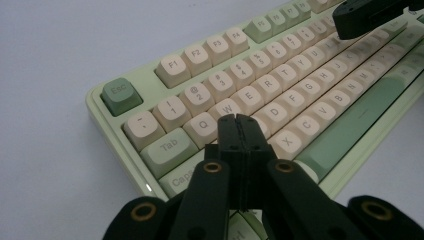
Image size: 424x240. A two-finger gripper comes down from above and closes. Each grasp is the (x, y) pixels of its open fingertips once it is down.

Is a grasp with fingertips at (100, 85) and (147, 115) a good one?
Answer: No

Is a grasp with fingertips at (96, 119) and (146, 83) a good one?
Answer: Yes

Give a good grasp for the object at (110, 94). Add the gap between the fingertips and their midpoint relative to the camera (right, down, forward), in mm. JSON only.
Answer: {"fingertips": [[90, 117], [143, 78]], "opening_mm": 40, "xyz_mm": [-57, -14, 132]}

